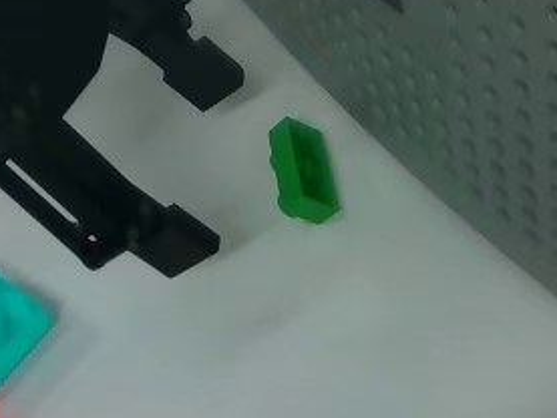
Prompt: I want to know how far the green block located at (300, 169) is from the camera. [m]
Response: 0.372 m

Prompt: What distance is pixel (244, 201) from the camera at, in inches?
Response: 15.4 in

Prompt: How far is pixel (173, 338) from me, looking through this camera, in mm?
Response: 371 mm

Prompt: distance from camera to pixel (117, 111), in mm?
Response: 425 mm

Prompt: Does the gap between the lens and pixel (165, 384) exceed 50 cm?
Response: no

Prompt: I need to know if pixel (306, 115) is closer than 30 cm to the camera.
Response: no

